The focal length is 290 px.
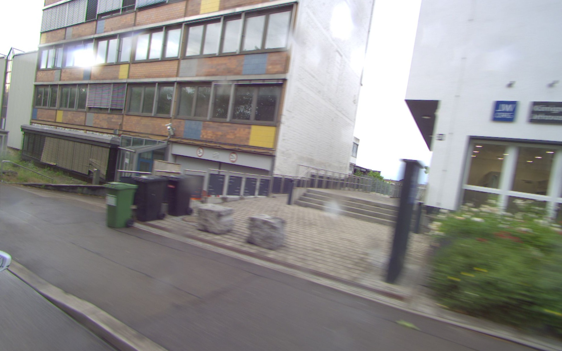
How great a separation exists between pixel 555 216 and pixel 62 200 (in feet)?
49.2

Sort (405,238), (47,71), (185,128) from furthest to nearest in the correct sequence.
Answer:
(47,71), (185,128), (405,238)

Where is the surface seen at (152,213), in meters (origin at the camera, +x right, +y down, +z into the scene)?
(-3.15, 0.70, 7.02)

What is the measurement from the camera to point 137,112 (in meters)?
19.9

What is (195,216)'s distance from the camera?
7.98 m

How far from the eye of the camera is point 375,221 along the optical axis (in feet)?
32.5

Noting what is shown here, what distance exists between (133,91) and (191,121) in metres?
6.74

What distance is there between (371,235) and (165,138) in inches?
539

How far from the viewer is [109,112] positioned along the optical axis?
2021cm

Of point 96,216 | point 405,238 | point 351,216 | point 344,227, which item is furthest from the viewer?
point 351,216

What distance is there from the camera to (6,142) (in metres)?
25.8

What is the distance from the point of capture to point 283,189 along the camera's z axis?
45.5 ft

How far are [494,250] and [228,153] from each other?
12.3 m

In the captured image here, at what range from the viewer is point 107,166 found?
62.9ft

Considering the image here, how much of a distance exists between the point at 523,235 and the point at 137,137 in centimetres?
1940

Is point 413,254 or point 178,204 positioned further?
point 178,204

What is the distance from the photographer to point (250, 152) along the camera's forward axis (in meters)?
13.9

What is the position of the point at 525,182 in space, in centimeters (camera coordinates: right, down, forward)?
(1347, -5, 1599)

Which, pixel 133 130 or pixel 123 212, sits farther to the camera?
pixel 133 130

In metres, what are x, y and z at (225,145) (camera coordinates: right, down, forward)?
(-2.87, -1.86, 14.60)

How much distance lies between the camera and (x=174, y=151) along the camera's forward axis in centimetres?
1688

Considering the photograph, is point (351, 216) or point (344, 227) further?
point (351, 216)

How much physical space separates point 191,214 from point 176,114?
10605 mm
